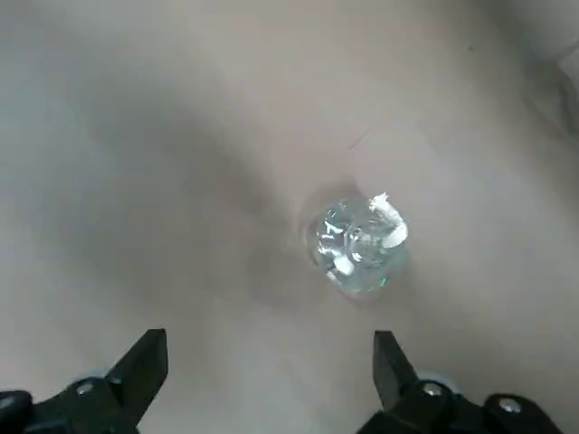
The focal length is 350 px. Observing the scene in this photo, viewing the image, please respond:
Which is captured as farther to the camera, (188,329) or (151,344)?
(188,329)

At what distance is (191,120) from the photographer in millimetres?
306

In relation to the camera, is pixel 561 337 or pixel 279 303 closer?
pixel 279 303

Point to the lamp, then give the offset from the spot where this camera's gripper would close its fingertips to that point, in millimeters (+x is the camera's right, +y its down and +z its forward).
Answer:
(361,240), offset (66, -36, 131)

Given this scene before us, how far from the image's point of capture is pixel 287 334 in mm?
316

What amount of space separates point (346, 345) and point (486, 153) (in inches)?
10.14

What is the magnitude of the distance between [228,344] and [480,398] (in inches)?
10.66

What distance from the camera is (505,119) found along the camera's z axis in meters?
0.39

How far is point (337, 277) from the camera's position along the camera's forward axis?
32.1cm

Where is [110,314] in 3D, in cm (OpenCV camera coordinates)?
(-14.5, 7.4, 28.1)

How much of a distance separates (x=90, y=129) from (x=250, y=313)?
8.01 inches

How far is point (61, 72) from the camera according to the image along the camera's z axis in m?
0.28

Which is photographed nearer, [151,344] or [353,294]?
[151,344]

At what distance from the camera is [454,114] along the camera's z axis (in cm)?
37.6

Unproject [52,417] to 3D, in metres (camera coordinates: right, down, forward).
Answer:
(-0.063, 0.052, 0.092)

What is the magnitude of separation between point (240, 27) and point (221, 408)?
340mm

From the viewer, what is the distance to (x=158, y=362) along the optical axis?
0.13 metres

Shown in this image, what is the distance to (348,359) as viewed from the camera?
0.33 m
